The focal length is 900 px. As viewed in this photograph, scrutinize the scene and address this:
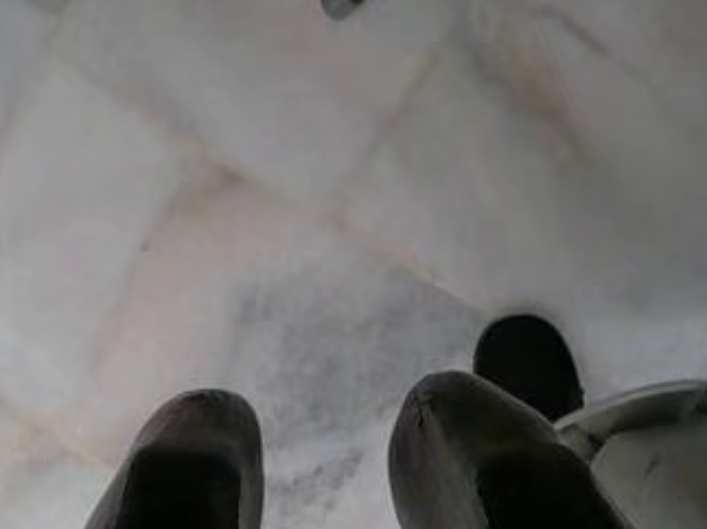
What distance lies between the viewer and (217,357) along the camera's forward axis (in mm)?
684

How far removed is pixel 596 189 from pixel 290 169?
0.224 m

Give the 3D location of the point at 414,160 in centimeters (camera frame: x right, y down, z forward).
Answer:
(4.3, -7.6, 68.1)

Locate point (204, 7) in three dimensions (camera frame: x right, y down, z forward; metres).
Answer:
(-0.118, -0.200, 0.710)

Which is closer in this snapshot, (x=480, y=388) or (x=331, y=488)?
(x=480, y=388)

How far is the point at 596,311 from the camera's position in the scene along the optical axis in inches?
25.96

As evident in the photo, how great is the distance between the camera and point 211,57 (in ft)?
2.313

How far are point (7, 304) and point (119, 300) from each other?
3.87 inches

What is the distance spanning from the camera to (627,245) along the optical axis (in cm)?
66.2

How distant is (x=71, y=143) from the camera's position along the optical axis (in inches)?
28.05

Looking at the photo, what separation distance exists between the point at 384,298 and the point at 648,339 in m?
0.190

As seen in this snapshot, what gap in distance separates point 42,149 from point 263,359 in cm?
25.1

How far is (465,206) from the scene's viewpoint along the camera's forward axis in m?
0.675

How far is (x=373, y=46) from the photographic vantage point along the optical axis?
0.692 m

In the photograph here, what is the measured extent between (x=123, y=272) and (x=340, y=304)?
0.176 metres

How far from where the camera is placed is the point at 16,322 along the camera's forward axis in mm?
706

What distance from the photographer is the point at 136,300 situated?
695 millimetres

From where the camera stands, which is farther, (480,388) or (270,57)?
(270,57)

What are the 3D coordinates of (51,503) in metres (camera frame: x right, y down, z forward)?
(-0.246, 0.194, 0.689)

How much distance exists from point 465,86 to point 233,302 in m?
0.236

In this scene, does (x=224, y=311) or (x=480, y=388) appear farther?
(x=224, y=311)
